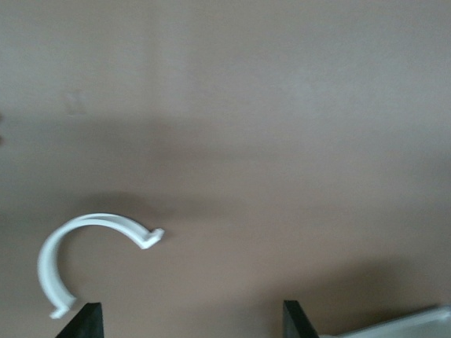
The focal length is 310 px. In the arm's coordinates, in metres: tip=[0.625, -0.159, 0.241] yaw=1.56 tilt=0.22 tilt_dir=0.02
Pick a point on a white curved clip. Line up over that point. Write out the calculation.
White curved clip: at (48, 261)
Spot straight below the gripper: (204, 183)
Offset right in the image: about -0.214 m
Offset up in the image: about -0.100 m
Image right, in the arm's axes = (cos(yaw), sin(yaw)) = (cos(1.56), sin(1.56)) = (0.011, 1.000)
Image up, in the arm's axes = (-sin(yaw), cos(yaw)) = (-1.000, 0.011)
Move = offset right * image right + offset up * image up = -0.214 * (0.011, 1.000) + (-0.100) * (-1.000, 0.011) = (0.098, -0.215) m
New position = tip + move = (0.625, -0.159) + (0.098, -0.215) = (0.723, -0.374) m
Length of the move = sqrt(0.098^2 + (-0.215)^2) = 0.236 m
Already lined up (within 0.02 m)? 0.236 >= 0.02, so no
